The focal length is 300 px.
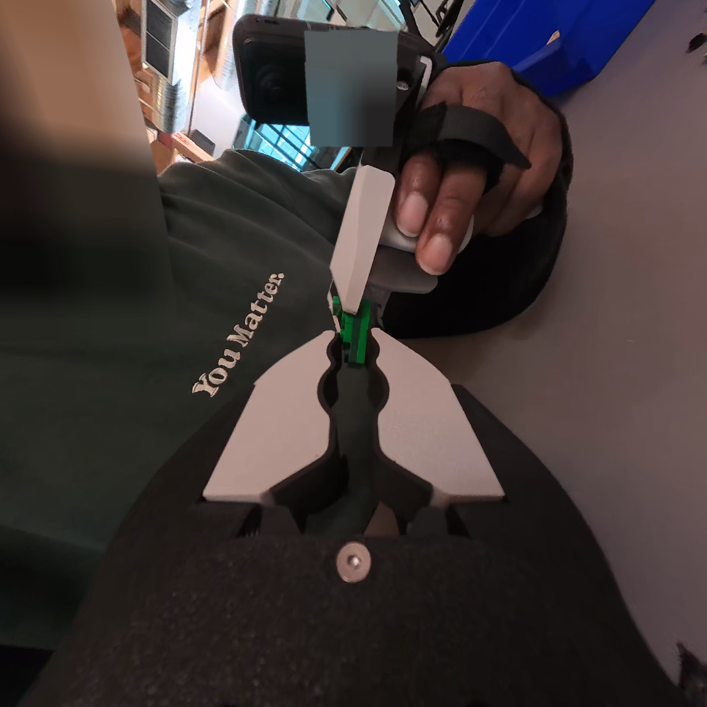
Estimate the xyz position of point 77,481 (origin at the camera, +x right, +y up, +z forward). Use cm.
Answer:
(-15.6, -7.3, 16.8)

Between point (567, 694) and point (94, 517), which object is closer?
point (567, 694)

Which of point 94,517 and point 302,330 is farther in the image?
point 302,330

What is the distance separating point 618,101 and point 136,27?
18.704 feet

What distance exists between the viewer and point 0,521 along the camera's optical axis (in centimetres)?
15.2

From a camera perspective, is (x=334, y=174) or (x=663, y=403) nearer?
(x=663, y=403)

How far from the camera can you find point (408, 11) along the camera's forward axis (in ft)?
10.364

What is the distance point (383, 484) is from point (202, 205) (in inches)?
12.63

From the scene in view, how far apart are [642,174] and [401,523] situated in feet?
0.899

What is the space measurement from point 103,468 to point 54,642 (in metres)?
0.093

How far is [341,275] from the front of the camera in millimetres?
120

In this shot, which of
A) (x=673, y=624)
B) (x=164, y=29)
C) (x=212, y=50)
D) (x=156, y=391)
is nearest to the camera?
(x=673, y=624)

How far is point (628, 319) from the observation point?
15.4 cm

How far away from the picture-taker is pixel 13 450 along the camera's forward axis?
16.3 cm

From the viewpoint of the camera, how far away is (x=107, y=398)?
18.9 centimetres

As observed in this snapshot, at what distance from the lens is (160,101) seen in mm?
3715

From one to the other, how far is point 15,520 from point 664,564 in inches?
11.48

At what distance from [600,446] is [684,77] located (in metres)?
0.259

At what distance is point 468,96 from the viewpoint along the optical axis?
0.128 meters

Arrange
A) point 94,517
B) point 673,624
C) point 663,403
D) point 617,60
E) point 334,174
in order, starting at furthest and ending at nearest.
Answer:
point 334,174 > point 617,60 > point 94,517 > point 663,403 > point 673,624

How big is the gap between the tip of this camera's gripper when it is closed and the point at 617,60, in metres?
0.363

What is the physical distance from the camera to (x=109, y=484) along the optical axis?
172mm

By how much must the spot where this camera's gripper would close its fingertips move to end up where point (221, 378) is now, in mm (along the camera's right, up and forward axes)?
(-96, -27, 71)

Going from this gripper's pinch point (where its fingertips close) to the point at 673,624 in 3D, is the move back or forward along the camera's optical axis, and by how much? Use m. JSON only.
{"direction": "back", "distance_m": 0.046}

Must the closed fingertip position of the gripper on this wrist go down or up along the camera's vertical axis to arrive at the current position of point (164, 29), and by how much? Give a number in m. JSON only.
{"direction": "up", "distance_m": 3.260}

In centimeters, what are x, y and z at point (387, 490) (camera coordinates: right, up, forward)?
(0.8, -3.4, 7.3)

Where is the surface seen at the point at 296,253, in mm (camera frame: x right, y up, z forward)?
(-57, 100, 298)
